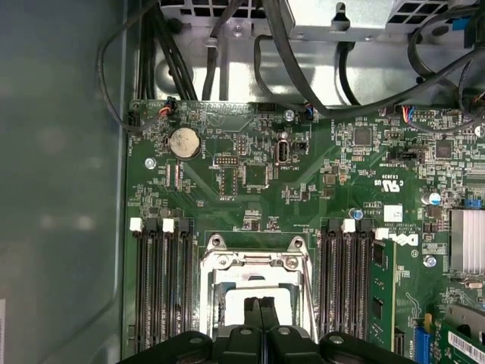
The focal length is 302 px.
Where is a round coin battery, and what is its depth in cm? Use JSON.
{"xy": [183, 141], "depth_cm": 20.2}
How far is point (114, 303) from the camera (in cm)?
19.6
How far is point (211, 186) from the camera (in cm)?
20.8
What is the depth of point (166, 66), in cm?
22.4
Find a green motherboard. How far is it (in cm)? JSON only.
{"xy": [249, 151], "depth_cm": 20.9}
